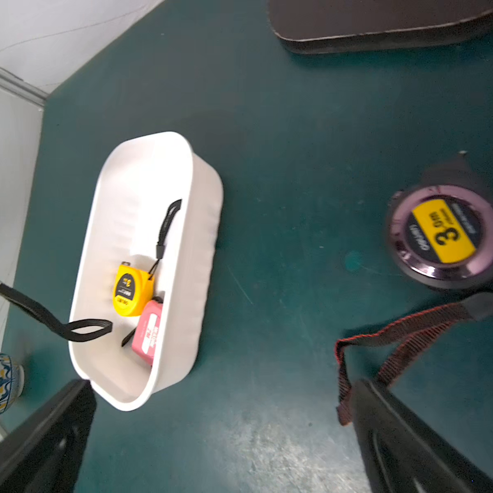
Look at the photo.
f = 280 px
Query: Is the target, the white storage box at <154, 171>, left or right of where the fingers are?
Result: left
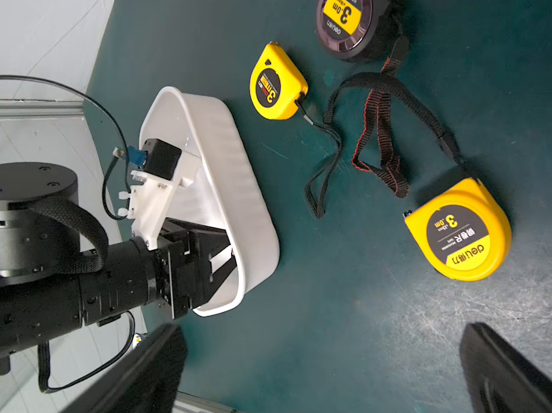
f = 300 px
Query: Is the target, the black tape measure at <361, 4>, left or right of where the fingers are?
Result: right
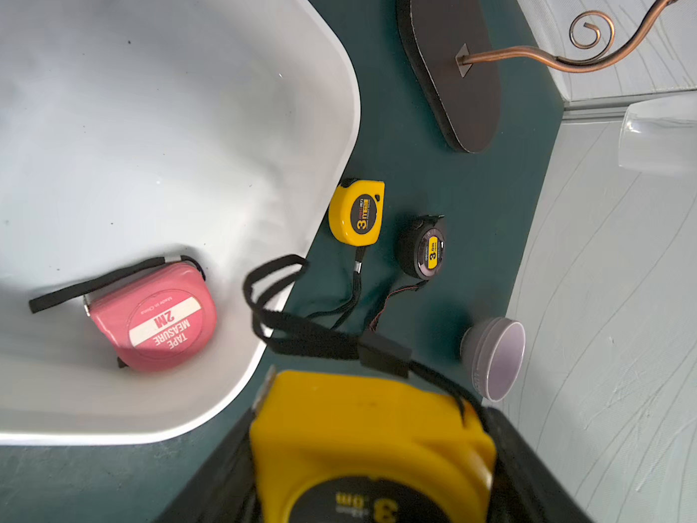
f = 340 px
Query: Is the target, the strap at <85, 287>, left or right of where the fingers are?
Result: left
